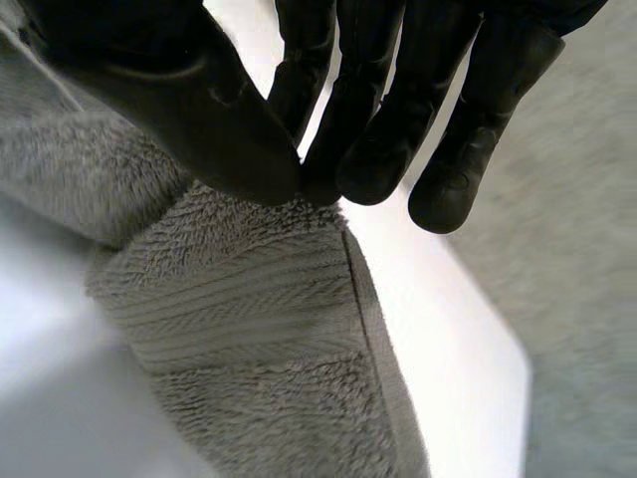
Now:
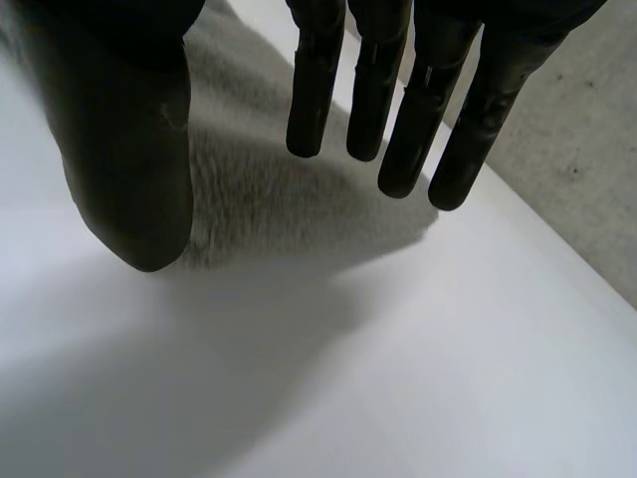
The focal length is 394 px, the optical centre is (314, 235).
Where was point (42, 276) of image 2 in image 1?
out of view
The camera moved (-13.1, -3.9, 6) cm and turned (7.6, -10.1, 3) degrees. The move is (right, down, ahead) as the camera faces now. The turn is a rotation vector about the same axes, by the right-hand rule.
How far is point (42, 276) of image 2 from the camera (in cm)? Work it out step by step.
Match in image 1: out of view, so can't triangulate
Depth ~ 15.9 cm
